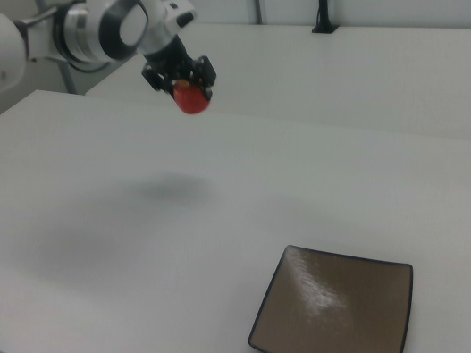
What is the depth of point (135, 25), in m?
0.86
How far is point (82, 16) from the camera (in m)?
0.84
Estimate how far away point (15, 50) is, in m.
0.67
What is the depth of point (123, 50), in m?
0.85
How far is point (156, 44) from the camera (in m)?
0.95
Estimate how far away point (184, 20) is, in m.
0.96
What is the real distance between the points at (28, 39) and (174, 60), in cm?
26.7
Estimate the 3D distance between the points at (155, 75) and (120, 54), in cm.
23.5
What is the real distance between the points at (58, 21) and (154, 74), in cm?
25.5
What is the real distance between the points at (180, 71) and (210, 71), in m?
0.06
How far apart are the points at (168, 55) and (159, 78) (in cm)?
12.5
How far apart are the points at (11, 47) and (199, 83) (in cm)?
44.7
